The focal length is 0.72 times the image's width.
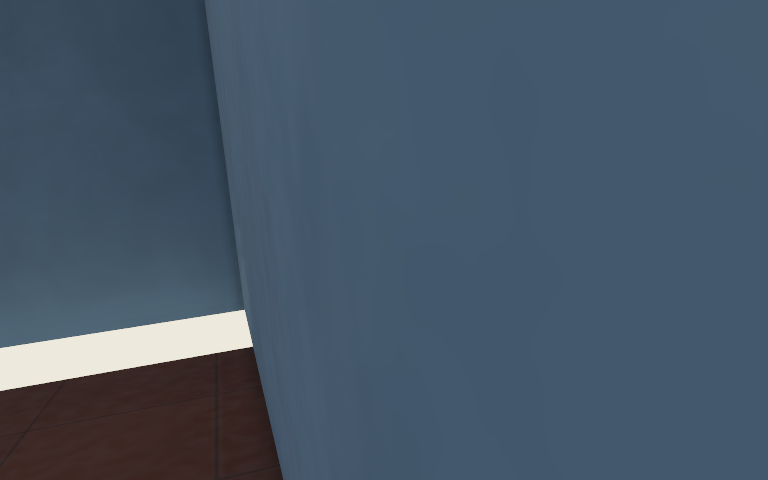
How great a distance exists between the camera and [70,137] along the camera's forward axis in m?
1.823

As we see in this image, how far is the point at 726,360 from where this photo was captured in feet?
0.165

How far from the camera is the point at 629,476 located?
2.58 inches

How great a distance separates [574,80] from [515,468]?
64mm

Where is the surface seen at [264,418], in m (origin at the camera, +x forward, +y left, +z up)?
(1.102, 0.237, -0.354)

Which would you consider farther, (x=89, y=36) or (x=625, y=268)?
(x=89, y=36)

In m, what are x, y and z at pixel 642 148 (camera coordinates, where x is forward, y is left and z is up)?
(0.057, -0.026, 0.009)

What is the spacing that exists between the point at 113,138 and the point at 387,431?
1953 millimetres

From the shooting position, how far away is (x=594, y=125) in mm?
64

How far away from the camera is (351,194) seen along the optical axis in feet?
0.600

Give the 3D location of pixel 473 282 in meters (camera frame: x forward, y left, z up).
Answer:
(0.100, -0.016, -0.008)

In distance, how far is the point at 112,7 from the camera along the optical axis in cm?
182.2

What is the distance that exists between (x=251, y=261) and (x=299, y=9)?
77.8 centimetres

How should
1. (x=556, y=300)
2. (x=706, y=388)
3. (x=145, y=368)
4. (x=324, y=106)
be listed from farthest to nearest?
(x=145, y=368) → (x=324, y=106) → (x=556, y=300) → (x=706, y=388)

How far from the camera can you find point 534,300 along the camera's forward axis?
0.266 feet

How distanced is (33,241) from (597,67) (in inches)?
83.26

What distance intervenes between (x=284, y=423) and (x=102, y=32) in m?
1.669

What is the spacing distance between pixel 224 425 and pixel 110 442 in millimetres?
213

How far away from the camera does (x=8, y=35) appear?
68.75 inches

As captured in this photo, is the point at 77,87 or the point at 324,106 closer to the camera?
the point at 324,106

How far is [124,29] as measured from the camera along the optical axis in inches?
72.36

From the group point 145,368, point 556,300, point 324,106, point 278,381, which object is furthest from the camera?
point 145,368
